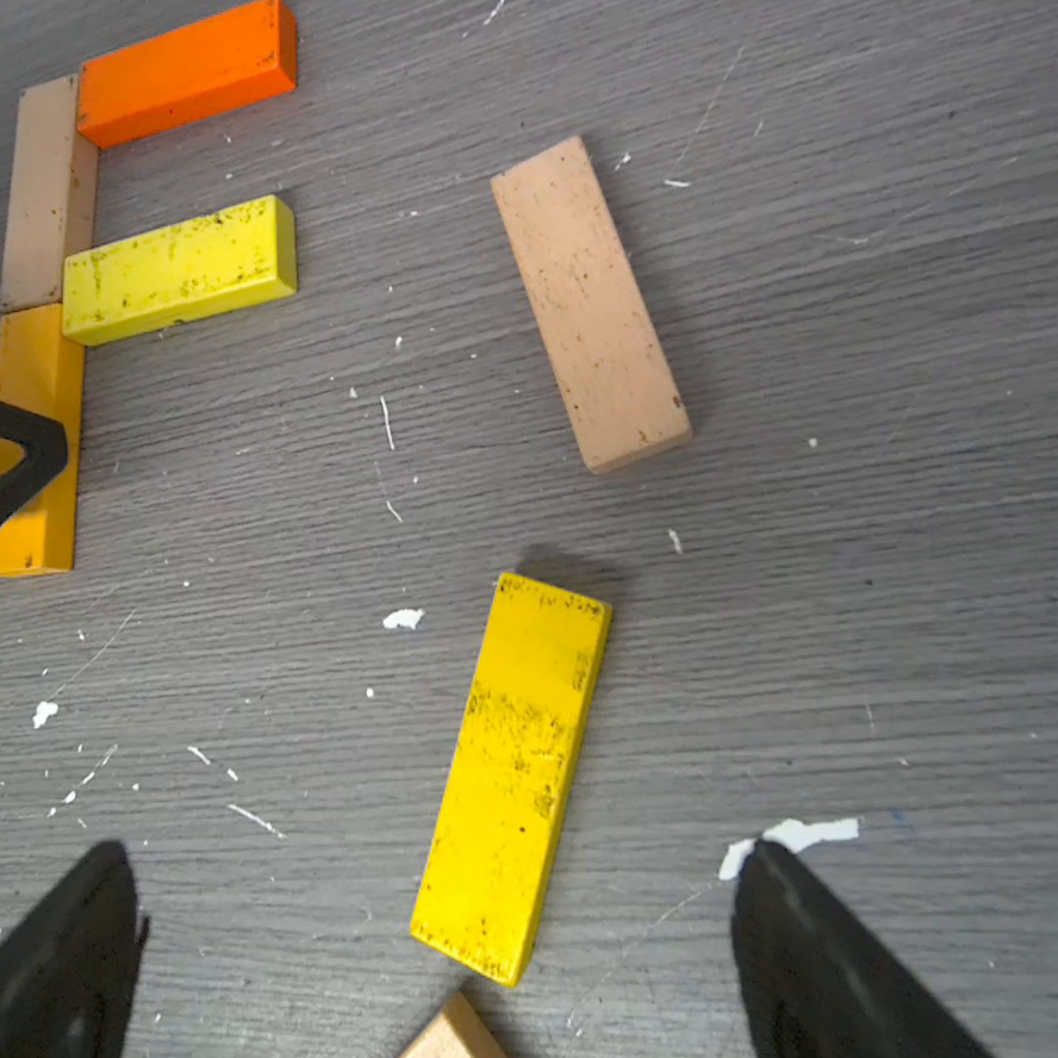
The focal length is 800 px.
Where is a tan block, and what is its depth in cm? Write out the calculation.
Position in the image: (592, 304)
Endpoints: (529, 158), (643, 456)
Size in the image = √((643 − 529)² + (456 − 158)²) = 319 px
Real size ≈ 9.0 cm
Distance = focal length × real size / size in the image = 800 × 9.0 / 319 = 22.6 cm
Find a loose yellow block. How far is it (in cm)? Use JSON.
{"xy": [511, 779], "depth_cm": 20.6}
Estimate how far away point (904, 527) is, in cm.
19.8
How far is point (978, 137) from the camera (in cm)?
20.9
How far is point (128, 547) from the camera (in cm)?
28.3
